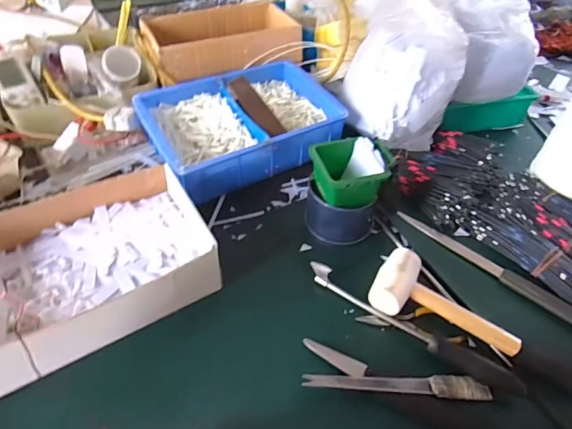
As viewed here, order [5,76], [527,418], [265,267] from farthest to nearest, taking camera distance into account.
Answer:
1. [5,76]
2. [265,267]
3. [527,418]

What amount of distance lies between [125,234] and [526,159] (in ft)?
2.239

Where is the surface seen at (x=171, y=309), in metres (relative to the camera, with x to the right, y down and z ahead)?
(-0.121, 0.099, 0.485)

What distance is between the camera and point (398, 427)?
1.430ft

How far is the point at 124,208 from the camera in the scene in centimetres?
57.5

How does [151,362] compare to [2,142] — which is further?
[2,142]

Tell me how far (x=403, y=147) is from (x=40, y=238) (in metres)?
0.529

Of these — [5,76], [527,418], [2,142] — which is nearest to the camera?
[527,418]

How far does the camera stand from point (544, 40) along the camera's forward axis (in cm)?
110.7

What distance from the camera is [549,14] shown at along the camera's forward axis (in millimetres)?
1281

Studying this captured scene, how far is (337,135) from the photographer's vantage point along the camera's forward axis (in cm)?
68.6

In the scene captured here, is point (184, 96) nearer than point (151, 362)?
No

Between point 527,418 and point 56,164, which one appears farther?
point 56,164

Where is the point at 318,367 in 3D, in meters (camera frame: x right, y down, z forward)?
(0.038, 0.161, 0.469)

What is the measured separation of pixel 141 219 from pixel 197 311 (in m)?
0.146

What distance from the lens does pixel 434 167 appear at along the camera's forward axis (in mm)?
642

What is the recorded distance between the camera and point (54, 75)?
71.7cm

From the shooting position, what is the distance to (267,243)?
0.589 meters

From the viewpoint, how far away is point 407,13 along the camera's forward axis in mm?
599

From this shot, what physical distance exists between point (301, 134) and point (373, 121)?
127 mm

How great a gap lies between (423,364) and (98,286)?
0.370m

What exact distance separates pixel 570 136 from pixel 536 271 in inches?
9.66

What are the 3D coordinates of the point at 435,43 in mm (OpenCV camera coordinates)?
(236, -269, 601)
